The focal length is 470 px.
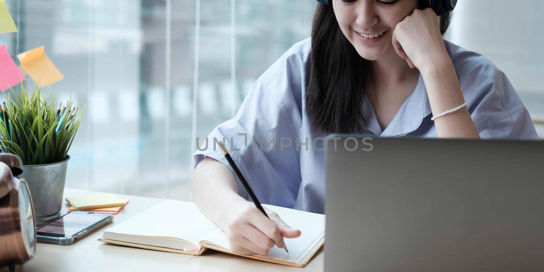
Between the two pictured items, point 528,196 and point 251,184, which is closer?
point 528,196

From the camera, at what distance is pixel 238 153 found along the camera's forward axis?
1146mm

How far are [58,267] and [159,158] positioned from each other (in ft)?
5.05

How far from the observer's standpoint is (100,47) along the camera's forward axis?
2023 mm

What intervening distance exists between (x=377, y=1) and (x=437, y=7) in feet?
0.45

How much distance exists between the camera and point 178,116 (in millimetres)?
2251

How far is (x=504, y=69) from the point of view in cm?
240

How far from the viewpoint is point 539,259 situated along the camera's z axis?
583 millimetres

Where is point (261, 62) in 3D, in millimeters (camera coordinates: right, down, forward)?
(-48, -347, 2241)

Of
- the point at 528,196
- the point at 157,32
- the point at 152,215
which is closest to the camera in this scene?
the point at 528,196

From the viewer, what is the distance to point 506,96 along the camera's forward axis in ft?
3.62

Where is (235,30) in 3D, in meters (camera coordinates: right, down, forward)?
(-0.16, -0.48, 2.18)

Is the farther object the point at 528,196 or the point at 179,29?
the point at 179,29

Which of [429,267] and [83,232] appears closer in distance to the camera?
[429,267]

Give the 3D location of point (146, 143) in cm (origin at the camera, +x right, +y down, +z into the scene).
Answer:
(-59, 3, 224)

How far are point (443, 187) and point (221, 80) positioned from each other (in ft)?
5.78

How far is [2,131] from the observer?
92cm

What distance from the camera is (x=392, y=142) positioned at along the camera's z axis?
0.57m

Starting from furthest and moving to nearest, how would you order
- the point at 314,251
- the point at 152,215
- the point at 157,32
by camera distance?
the point at 157,32 → the point at 152,215 → the point at 314,251

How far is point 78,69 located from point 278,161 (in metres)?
1.14

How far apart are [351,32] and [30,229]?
2.56 feet

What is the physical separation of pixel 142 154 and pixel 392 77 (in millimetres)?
1397

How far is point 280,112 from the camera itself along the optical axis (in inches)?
47.4
